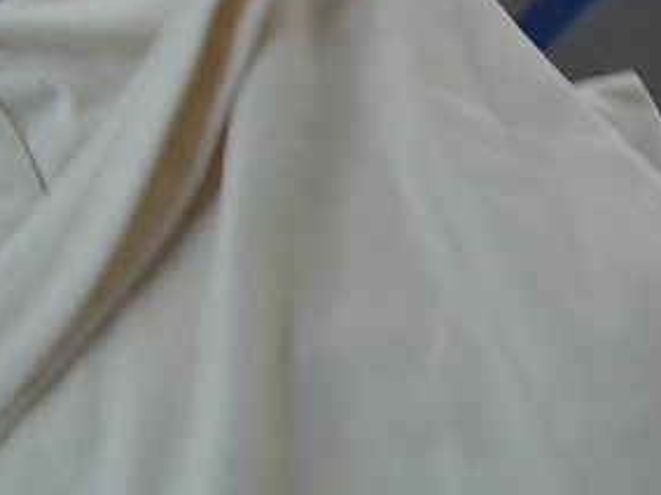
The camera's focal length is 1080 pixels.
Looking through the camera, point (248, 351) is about 25 cm away.
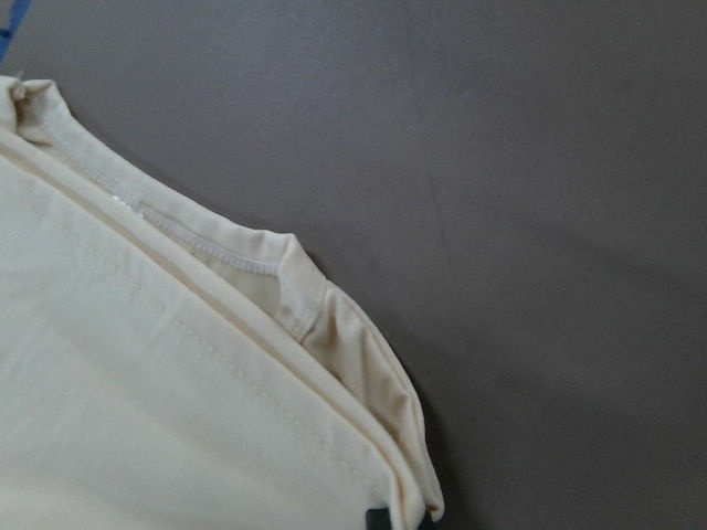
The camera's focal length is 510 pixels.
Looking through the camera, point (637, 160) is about 16 cm away.
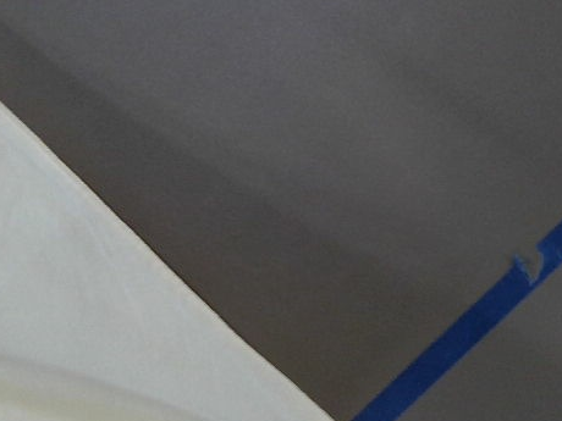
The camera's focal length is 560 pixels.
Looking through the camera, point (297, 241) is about 20 cm away.
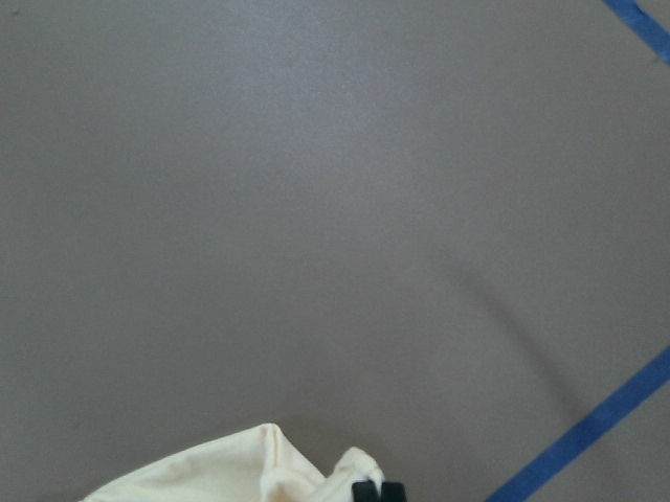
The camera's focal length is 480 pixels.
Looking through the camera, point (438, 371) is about 21 cm away.
